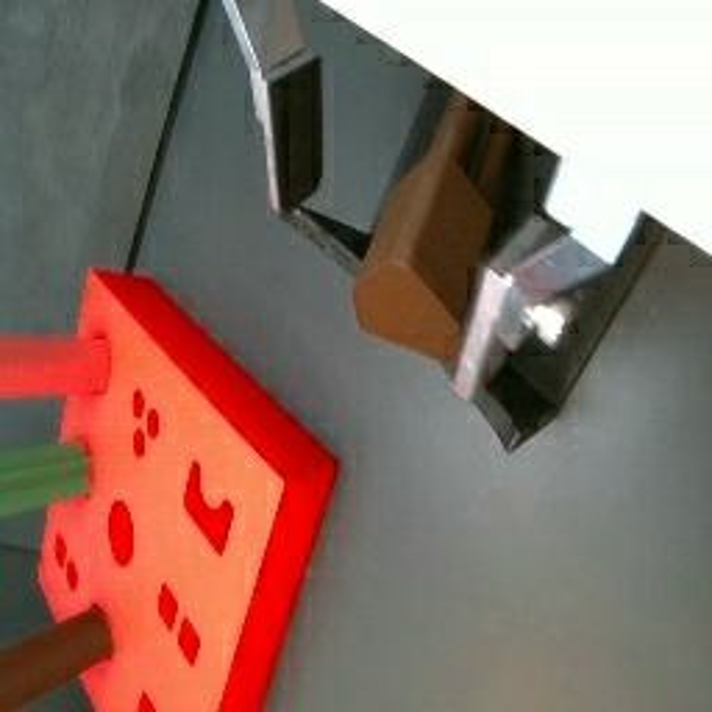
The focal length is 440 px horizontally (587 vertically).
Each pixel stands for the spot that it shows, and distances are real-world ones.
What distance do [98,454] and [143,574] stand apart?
0.270 ft

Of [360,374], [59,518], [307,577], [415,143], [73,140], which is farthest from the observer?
[59,518]

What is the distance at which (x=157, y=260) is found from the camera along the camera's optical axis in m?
0.370

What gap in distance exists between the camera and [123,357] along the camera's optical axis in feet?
1.011

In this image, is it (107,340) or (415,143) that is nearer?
(415,143)

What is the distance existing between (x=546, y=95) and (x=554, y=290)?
1.44 inches

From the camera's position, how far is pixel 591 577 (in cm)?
18.8

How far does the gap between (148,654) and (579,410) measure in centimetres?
29.1

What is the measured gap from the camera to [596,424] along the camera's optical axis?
186mm

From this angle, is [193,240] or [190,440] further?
[193,240]

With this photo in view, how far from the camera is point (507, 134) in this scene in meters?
0.183

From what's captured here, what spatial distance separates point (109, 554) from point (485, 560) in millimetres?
270

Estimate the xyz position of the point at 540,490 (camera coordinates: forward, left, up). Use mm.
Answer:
(199, -89, -45)

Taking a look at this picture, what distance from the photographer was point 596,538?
0.612 feet

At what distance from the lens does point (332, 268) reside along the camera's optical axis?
266mm

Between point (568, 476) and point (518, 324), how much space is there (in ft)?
0.371

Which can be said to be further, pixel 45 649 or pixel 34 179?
pixel 34 179

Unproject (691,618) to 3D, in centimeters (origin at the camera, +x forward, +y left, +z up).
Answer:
(16.8, -13.4, -7.6)

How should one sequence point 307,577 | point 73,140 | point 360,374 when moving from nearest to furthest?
point 360,374 < point 307,577 < point 73,140

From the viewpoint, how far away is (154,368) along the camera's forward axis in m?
0.287

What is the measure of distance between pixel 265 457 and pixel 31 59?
29.5 centimetres

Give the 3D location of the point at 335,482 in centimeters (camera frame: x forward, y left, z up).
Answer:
(26.5, 0.8, -5.6)

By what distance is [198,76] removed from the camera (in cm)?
33.7
